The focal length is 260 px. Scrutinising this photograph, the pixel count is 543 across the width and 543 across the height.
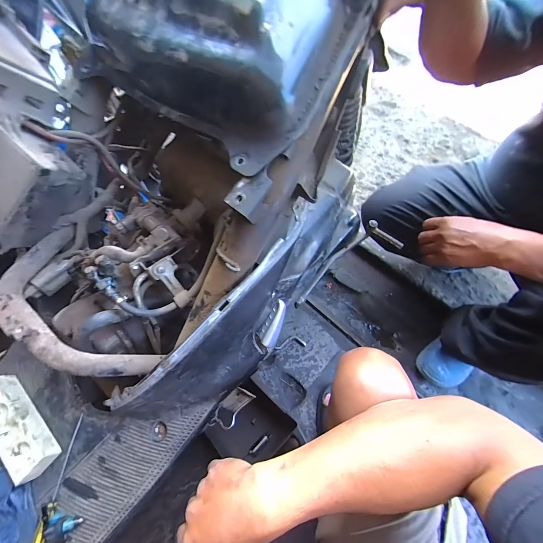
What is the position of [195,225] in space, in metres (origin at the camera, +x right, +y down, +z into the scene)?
(-0.118, -0.071, 0.408)

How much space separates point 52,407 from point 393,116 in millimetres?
1573

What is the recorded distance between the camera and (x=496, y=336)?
526 mm

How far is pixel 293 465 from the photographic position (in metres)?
0.275

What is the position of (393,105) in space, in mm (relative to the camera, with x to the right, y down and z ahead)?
(593, -801, 1273)

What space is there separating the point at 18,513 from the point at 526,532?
2.148ft

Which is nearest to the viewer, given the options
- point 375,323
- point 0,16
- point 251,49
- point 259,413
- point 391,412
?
point 251,49

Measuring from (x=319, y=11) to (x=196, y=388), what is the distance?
18.20 inches

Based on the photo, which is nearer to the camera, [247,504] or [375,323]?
[247,504]

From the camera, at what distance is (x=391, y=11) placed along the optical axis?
0.285 meters

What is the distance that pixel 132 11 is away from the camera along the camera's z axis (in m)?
0.266

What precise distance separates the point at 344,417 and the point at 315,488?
3.92 inches

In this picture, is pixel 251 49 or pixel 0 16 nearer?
pixel 251 49

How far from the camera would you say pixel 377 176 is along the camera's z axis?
1079 millimetres

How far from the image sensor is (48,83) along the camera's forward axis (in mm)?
335

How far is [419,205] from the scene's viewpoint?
645mm

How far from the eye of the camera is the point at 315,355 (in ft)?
2.462

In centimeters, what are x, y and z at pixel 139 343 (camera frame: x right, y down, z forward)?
(-18.9, 10.3, 37.7)

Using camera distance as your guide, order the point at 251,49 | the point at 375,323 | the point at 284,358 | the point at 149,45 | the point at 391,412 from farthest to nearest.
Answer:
the point at 375,323 → the point at 284,358 → the point at 391,412 → the point at 149,45 → the point at 251,49

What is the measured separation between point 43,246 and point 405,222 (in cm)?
73.8

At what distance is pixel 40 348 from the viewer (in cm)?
29.2

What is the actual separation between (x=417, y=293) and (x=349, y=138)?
579 mm

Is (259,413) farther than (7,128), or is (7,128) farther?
(259,413)
